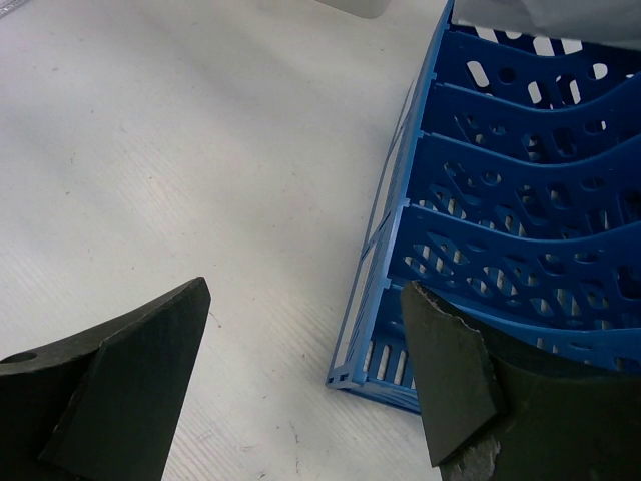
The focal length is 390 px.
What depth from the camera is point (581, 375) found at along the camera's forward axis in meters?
0.06

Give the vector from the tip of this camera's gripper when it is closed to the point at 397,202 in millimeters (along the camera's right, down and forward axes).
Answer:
(51, -42, 79)

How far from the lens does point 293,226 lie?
1.170ft

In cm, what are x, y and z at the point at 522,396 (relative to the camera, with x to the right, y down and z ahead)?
(3.2, 2.4, 6.2)

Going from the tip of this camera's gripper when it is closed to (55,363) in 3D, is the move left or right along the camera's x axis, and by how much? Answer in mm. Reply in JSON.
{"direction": "left", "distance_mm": 41}

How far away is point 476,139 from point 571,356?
0.17 m

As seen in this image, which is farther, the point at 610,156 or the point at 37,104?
the point at 37,104

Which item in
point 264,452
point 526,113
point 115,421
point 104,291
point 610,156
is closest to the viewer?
point 115,421

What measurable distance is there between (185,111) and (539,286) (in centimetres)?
34.8

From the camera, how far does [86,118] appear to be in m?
0.37

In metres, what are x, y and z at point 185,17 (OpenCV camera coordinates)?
(-0.150, -0.254, 0.431)

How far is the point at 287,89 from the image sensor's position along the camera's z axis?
16.14 inches

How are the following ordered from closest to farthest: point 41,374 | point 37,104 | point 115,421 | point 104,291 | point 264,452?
point 41,374, point 115,421, point 264,452, point 104,291, point 37,104

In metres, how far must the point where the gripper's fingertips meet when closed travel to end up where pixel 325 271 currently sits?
0.20

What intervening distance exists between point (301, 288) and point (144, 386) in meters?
0.24

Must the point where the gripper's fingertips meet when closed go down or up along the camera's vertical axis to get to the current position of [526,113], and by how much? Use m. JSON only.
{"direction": "up", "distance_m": 0.109}

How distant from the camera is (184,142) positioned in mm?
376

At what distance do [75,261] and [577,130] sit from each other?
0.40 metres

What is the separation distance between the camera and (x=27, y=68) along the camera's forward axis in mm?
386

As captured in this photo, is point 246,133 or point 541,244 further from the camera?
point 246,133

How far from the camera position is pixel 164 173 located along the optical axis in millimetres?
362

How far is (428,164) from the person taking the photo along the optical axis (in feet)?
0.89

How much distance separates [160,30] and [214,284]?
0.29 meters

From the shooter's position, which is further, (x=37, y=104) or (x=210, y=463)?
(x=37, y=104)

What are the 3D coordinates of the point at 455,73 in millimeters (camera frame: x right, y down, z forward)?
(108, -139, 313)

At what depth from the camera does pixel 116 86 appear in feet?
1.27

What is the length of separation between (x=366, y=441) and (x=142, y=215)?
265 mm
